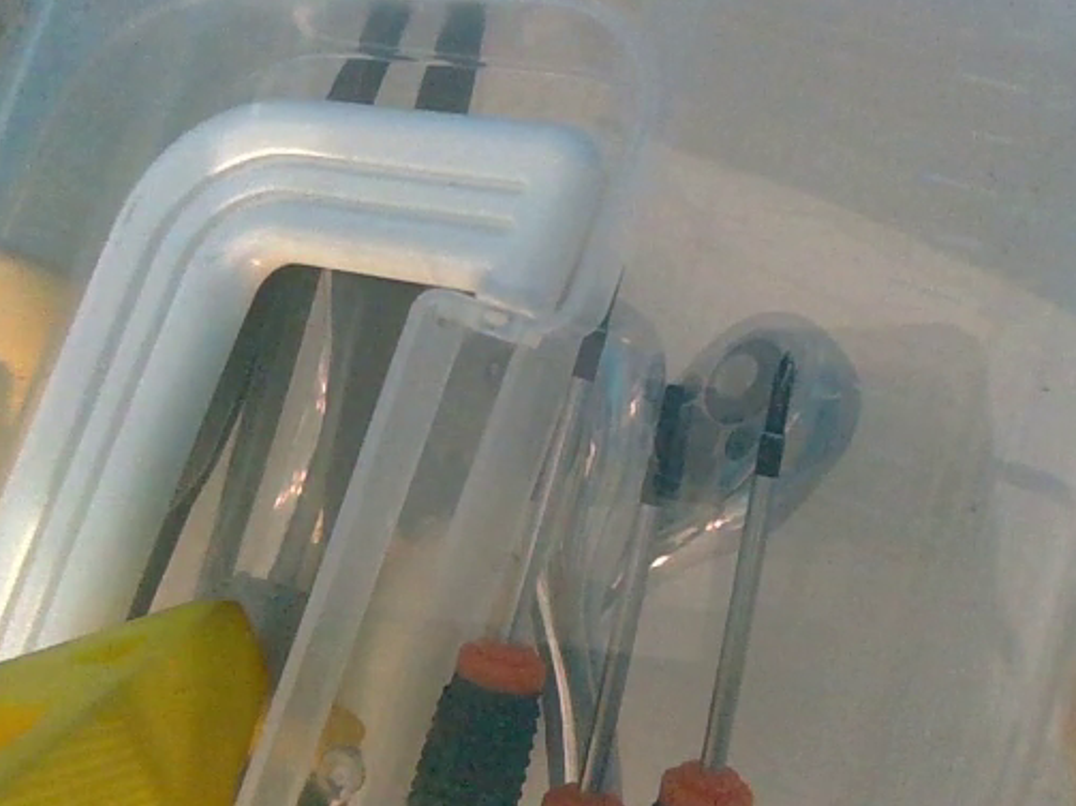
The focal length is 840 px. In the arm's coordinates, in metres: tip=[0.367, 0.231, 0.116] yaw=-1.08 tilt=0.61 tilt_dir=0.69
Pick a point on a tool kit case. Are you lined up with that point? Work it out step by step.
Tool kit case: pixel (916, 67)
Where the gripper would land, going straight down: (723, 555)
Error right in the image ≈ 0.051 m
Error up in the image ≈ 0.116 m
Image right, in the arm's axes = (cos(yaw), sin(yaw)) = (cos(-1.08), sin(-1.08)) = (0.471, -0.882)
Image up, in the arm's axes = (-sin(yaw), cos(yaw)) = (0.882, 0.471)
Move = error right · image right + error up · image up = 0.051 · (0.471, -0.882) + 0.116 · (0.882, 0.471) = (0.126, 0.010) m
Goal = tip + move = (0.367, 0.231) + (0.126, 0.010) = (0.493, 0.241) m
Length of the move = √(0.126² + 0.010²) = 0.126 m
Lined up (within 0.02 m)? 0.126 ≥ 0.02, so no
